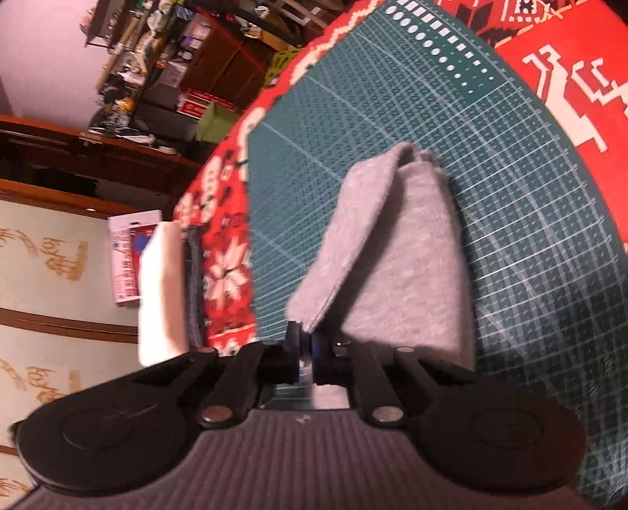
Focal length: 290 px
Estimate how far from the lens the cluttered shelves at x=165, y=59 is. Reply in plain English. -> Roughly 131.6 centimetres.
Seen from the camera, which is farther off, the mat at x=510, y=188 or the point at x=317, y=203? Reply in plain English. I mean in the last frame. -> It's the point at x=317, y=203.
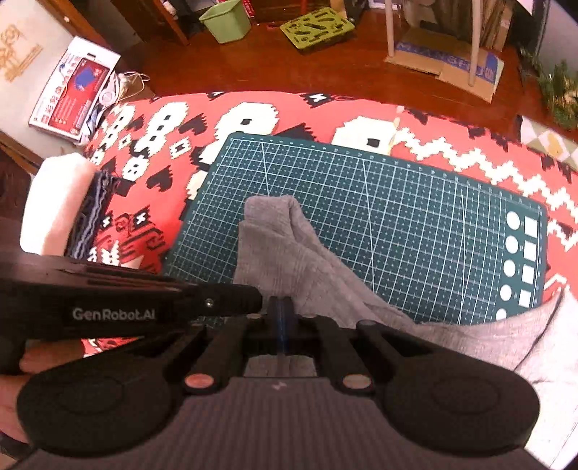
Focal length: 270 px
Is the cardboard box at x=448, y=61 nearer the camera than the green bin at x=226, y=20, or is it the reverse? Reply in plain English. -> It's the cardboard box.
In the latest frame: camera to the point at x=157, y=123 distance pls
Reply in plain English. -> Looks like 31.6 centimetres.
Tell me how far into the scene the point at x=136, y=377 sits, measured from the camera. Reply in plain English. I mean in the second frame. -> It's roughly 5.0 centimetres from the lens.
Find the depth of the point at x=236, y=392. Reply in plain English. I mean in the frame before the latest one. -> The camera is 6.2 centimetres from the point at x=236, y=392.
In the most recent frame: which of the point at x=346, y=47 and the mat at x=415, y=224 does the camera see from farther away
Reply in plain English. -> I'd go with the point at x=346, y=47.
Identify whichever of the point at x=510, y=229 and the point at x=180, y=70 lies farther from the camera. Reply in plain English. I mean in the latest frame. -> The point at x=180, y=70 is the farther one.
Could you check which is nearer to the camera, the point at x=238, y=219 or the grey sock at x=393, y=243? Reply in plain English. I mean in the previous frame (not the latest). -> the grey sock at x=393, y=243
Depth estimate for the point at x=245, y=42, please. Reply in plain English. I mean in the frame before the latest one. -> Estimated at 129.7 centimetres.
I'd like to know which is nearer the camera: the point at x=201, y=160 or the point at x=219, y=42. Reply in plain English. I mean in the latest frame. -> The point at x=201, y=160 is closer.
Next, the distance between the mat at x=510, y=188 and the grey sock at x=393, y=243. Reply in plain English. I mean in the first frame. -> Straight line: 7.7 centimetres.
